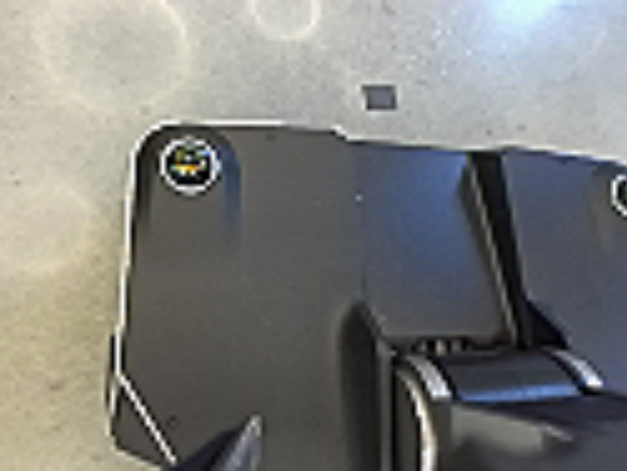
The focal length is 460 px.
- closer to camera (pixel (273,57) vs pixel (72,132)): pixel (72,132)
- lens-to-pixel (358,232) distance: 47.3 centimetres
- more distant of pixel (67,157) / pixel (448,358): pixel (67,157)
- pixel (343,117) depth: 83.5 centimetres
- distance from pixel (278,47) to pixel (72,132): 38.1 centimetres
